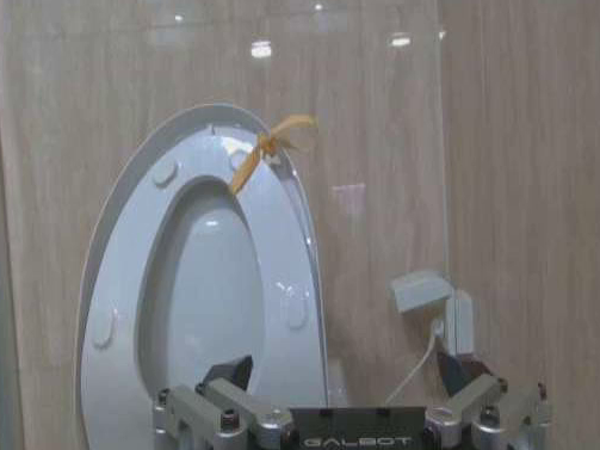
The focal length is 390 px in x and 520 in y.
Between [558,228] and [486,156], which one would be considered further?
[486,156]

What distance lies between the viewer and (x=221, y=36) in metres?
0.971

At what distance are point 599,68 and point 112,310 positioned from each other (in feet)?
2.290

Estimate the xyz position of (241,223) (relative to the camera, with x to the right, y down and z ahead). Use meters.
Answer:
(-0.100, -0.001, 0.688)

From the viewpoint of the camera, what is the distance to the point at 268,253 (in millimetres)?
621

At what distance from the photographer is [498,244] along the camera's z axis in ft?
2.150

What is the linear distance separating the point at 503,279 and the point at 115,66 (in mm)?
943

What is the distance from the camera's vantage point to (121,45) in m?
0.987

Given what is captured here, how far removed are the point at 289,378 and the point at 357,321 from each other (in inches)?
16.42

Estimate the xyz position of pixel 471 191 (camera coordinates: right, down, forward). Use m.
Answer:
(0.353, -0.052, 0.770)

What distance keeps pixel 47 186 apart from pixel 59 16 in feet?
1.022

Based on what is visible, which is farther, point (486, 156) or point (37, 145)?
point (37, 145)

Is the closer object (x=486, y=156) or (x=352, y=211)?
(x=486, y=156)

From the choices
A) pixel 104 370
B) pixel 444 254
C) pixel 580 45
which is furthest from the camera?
pixel 444 254

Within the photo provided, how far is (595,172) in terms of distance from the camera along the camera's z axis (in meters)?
0.405

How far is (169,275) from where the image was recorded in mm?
676

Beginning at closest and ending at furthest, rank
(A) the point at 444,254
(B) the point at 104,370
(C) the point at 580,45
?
(C) the point at 580,45 → (B) the point at 104,370 → (A) the point at 444,254

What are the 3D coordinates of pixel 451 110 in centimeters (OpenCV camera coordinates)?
(35.0, -19.8, 87.4)

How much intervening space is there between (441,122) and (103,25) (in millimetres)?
845

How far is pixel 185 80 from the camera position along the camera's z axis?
0.979m

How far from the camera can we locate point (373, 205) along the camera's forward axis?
37.99 inches

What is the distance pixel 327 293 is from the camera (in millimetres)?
965

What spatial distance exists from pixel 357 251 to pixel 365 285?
69 mm
